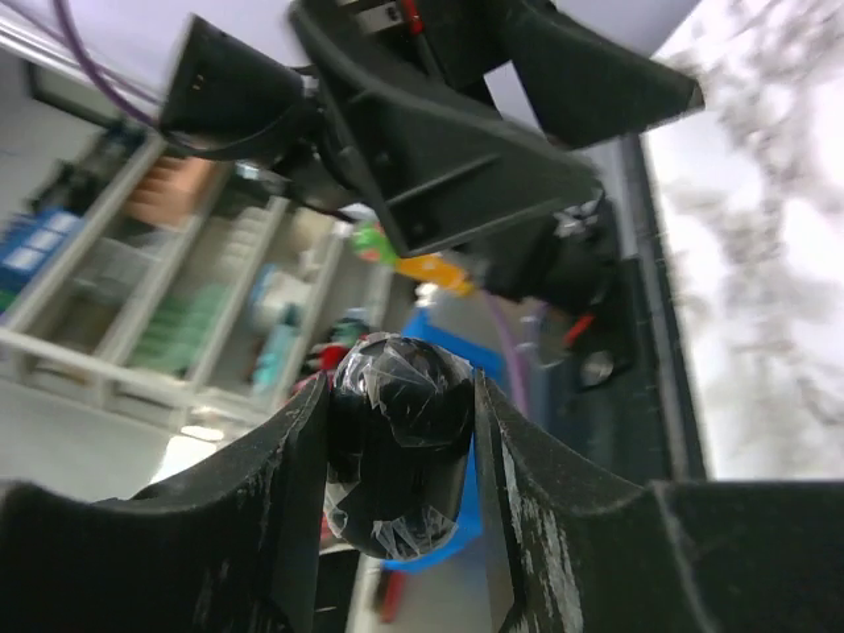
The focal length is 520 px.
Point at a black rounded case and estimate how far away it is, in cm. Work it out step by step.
Position in the image: (398, 435)
Edge pixels: (397, 559), (402, 336)
Size in pixels = sqrt((402 - 397)^2 + (559 - 336)^2) = 223 px
Physical size ≈ 5.9 cm
Depth = focal length * physical size / size in pixels = 520 * 5.9 / 223 = 13.8 cm
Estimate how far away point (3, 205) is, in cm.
241.6
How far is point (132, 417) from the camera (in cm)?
227.8
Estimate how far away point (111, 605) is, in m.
0.03
